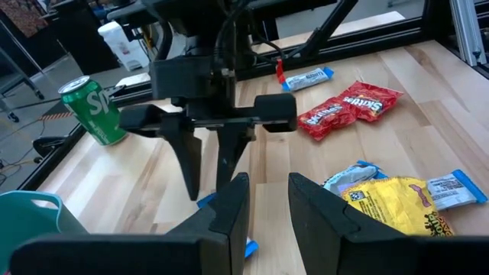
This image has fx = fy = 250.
Centering the tool tip on the yellow packet located at (393, 198) calls for a sideways translation of 12 cm right.
To grasp the teal bin located at (29, 220), the jaws have to slide left.
Counting only the direction the gripper points, the teal bin located at (29, 220) is ahead of the jaw tips by 17 cm.
From the hand camera's perspective, the teal bin located at (29, 220) is offset from the gripper centerline by 15 cm down.
In the gripper's own frame, the yellow packet located at (393, 198)'s up/down displacement from the approach line is 7 cm down.
